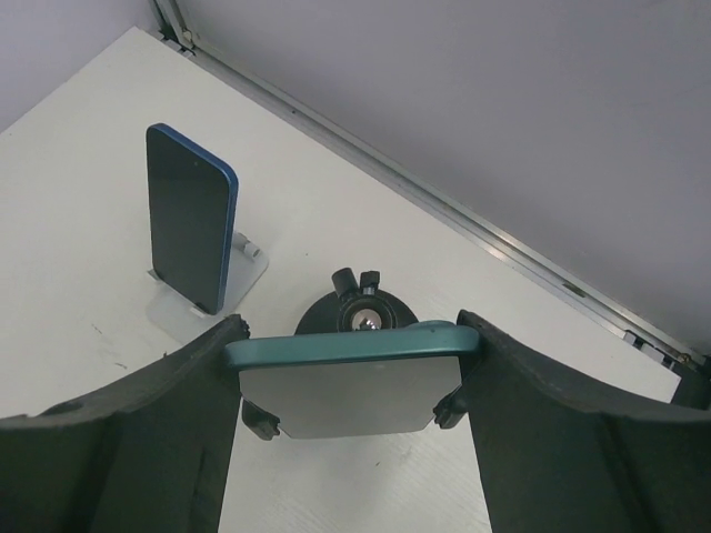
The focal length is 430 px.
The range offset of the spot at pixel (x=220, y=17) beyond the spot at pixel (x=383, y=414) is 0.303 meters.
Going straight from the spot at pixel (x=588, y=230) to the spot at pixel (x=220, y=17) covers 0.453 meters.
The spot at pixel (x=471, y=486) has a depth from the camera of 0.354 meters.
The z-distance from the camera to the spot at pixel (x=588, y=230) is 0.396 meters.
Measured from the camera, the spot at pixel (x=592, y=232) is 0.394 meters away.
